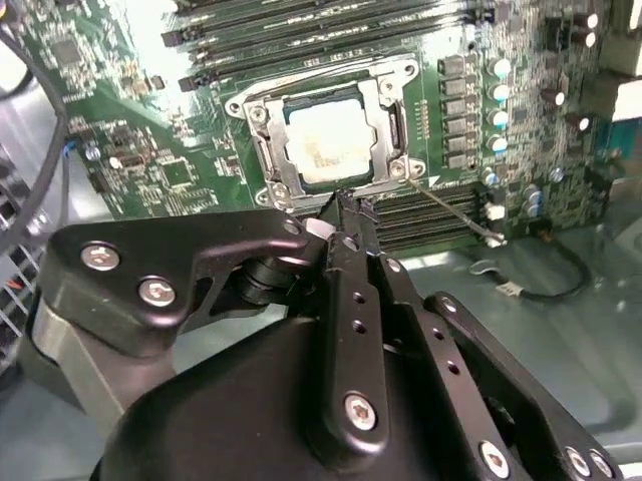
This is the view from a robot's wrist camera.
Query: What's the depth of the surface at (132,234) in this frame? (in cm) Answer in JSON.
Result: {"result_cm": 7.8}
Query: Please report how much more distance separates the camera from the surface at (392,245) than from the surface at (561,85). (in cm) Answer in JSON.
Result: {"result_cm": 5.4}
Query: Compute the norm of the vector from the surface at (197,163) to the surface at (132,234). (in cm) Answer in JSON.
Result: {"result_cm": 16.2}
